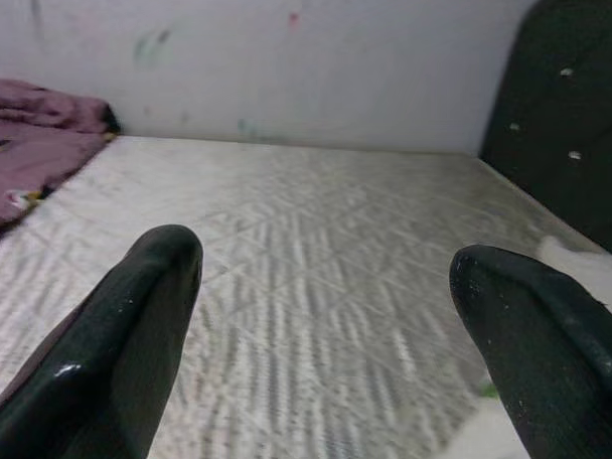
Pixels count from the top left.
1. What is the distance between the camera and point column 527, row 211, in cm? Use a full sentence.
The distance from the camera to point column 527, row 211 is 108.3 centimetres.
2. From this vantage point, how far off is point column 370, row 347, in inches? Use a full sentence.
The distance between the lens and point column 370, row 347 is 23.8 inches.
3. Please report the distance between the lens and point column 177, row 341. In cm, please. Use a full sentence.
In camera coordinates, point column 177, row 341 has a depth of 8.9 centimetres.
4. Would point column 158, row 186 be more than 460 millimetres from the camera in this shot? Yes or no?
yes
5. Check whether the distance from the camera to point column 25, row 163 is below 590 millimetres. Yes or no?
no
